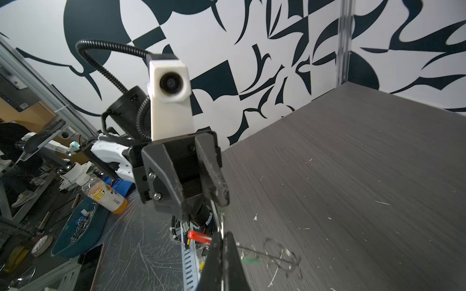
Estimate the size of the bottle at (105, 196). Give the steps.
Actual size: about 19.9 cm
Edges: (79, 176), (123, 209)
Size in the image = sqrt((123 - 79)^2 + (209 - 176)^2) = 55 px
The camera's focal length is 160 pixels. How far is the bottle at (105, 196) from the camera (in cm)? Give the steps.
Distance from the camera = focal length * actual size / size in the image = 160 * 19.9 / 55 = 57.9 cm
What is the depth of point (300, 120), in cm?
65.7
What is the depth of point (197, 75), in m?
0.59
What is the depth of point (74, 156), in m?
1.05
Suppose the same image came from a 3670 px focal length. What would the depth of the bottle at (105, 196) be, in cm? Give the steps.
Distance from the camera = focal length * actual size / size in the image = 3670 * 19.9 / 55 = 1327.9 cm
